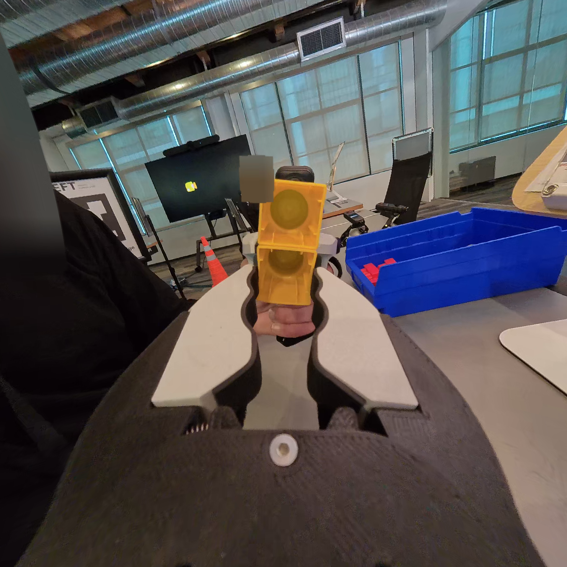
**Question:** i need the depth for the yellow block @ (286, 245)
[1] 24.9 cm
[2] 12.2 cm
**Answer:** [2] 12.2 cm

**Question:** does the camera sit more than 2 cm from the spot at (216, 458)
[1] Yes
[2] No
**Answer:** [1] Yes

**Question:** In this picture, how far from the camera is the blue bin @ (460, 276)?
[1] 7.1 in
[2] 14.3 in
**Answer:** [2] 14.3 in

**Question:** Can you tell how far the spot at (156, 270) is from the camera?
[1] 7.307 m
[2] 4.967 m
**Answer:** [2] 4.967 m

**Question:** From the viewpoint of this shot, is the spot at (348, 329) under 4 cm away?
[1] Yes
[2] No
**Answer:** [2] No

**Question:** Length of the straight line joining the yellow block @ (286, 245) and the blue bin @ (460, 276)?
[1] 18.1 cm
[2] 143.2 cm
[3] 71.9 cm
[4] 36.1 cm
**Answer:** [4] 36.1 cm

